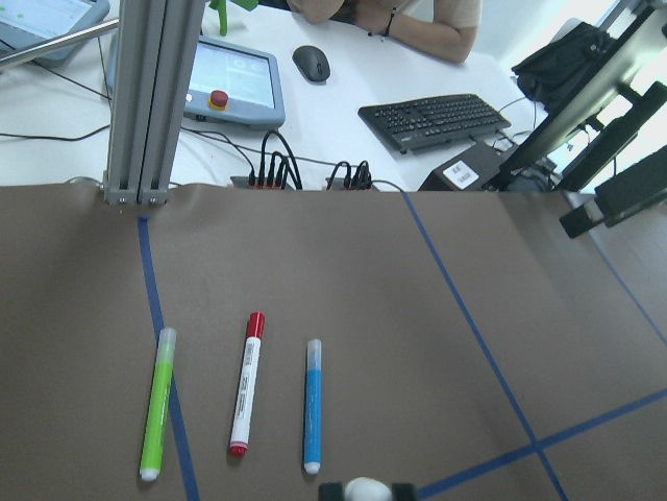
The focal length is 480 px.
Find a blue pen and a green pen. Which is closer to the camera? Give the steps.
Blue pen: pixel (314, 371), depth ≈ 50.6 cm
Green pen: pixel (151, 454), depth ≈ 39.9 cm
Comparison: 39.9 < 50.6
Closer: green pen
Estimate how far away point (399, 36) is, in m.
1.345
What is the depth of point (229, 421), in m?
0.453
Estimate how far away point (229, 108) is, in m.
0.846
